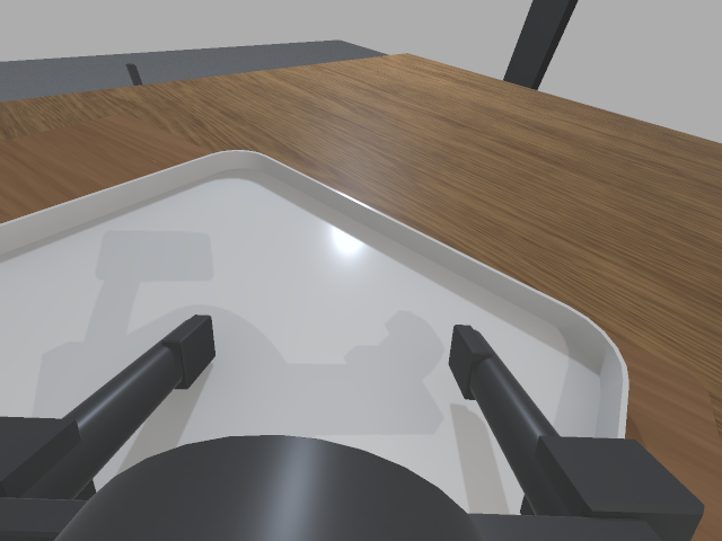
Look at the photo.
the surface at (263,258) camera range: 0.18m.
closest between the surface at (190,262) and the surface at (159,113): The surface at (190,262).
estimated depth of the tray @ (289,324): 0.15m.
the surface at (714,259) or the surface at (404,296) in front: The surface at (404,296).
deeper of the surface at (447,343) and the surface at (214,138): The surface at (214,138).
